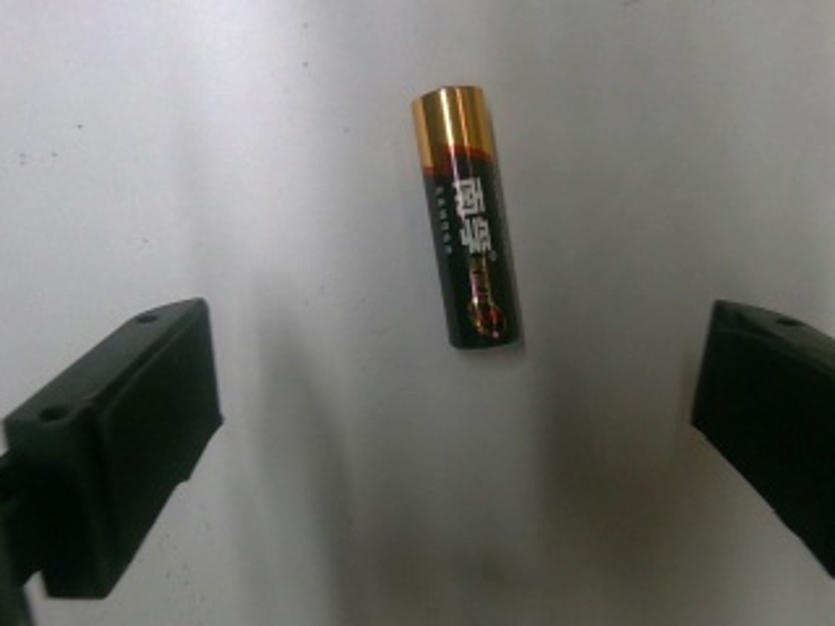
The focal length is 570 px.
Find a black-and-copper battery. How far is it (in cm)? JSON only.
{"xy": [450, 110], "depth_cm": 10.4}
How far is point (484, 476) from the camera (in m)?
0.12
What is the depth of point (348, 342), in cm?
12.0
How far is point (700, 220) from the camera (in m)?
0.12
